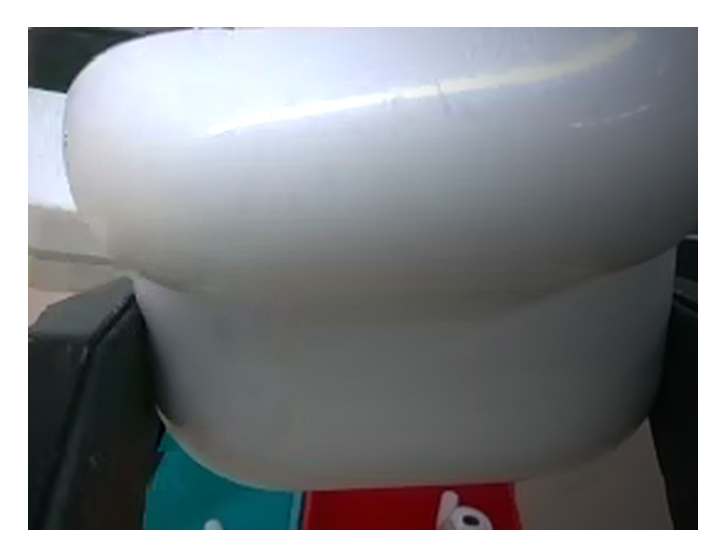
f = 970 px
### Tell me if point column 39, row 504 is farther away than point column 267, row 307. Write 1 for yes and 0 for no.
0

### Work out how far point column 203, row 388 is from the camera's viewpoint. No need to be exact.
roughly 92 mm

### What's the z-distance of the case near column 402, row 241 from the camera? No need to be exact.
roughly 75 mm

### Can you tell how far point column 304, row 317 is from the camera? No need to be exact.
roughly 87 mm

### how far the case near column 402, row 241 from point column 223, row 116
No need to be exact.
roughly 17 mm

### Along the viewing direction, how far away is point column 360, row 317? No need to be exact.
roughly 87 mm

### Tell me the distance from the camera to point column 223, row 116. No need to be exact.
roughly 73 mm

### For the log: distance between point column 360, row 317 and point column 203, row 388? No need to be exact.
roughly 17 mm

